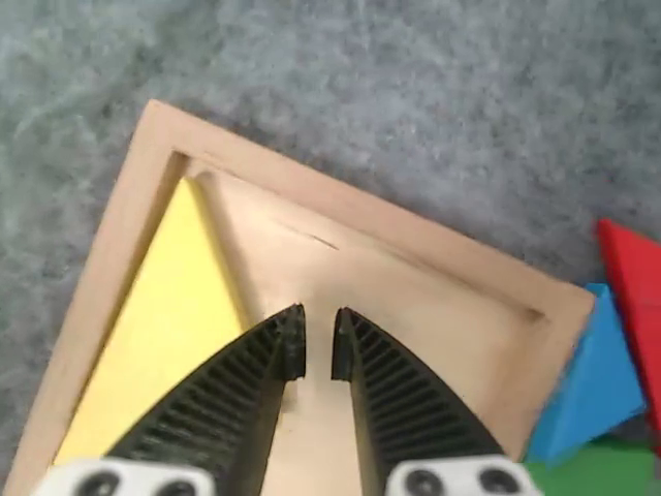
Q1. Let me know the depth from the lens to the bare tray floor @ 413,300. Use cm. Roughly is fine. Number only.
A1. 13

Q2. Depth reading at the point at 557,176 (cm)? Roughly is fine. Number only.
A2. 13

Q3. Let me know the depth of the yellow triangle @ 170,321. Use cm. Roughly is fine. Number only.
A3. 13

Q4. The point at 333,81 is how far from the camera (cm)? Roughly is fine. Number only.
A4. 13

